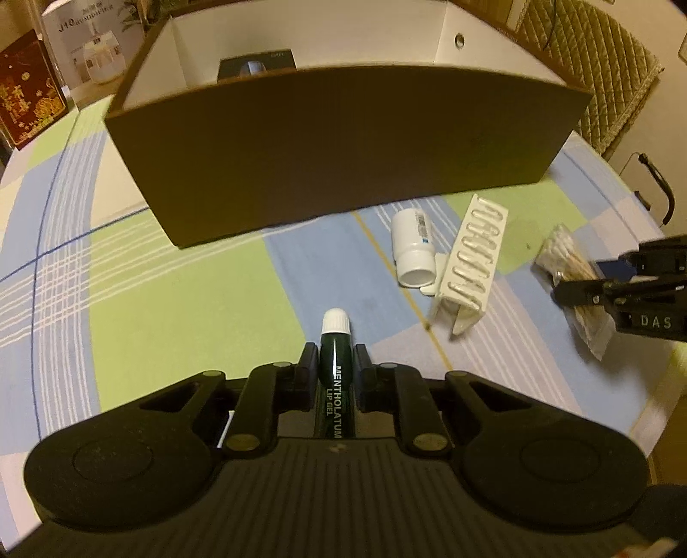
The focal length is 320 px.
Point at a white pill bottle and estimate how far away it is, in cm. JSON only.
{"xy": [412, 249], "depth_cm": 19.2}
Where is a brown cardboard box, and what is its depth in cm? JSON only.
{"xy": [344, 142], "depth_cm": 17.3}
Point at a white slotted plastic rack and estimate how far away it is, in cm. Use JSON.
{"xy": [472, 262], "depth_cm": 16.7}
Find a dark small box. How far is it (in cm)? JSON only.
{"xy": [256, 67], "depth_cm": 26.1}
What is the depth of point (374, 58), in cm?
35.0
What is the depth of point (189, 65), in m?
0.29
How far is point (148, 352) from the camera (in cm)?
17.6
